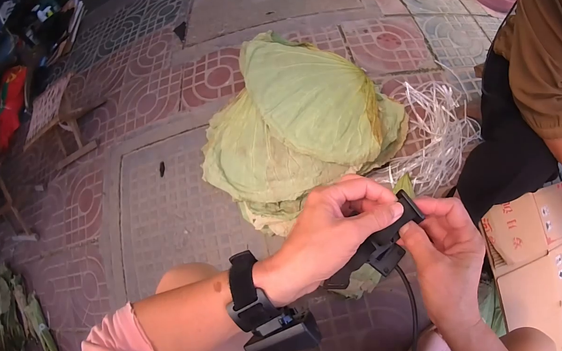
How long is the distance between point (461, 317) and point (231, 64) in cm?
106.4

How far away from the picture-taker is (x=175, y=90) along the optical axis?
105.7 cm

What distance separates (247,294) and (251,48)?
743 mm

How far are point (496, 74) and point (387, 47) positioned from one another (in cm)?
59.4

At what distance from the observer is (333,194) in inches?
9.65

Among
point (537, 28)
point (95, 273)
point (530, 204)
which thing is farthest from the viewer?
point (95, 273)

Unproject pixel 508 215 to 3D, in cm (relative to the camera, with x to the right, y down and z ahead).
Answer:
(42.8, 7.0, 42.0)

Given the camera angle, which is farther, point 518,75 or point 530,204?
point 530,204

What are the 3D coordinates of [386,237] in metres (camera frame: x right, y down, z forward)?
(0.097, 0.058, 0.251)

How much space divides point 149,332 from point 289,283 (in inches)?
5.42

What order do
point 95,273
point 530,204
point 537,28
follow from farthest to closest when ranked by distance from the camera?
point 95,273, point 530,204, point 537,28

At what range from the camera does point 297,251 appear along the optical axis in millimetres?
217

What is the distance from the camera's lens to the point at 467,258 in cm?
19.6

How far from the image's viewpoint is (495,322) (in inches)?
20.61

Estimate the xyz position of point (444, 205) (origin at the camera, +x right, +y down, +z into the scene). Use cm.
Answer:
(14.6, 2.6, 23.0)

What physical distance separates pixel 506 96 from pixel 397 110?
431 millimetres

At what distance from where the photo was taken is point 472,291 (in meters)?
0.191

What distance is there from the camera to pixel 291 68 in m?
0.735

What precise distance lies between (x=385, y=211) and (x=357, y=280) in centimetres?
41.9

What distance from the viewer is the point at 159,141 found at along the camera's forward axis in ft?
3.286

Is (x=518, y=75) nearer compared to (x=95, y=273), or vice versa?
(x=518, y=75)

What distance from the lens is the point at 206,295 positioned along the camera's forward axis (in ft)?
0.716

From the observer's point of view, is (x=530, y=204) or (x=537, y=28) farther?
(x=530, y=204)
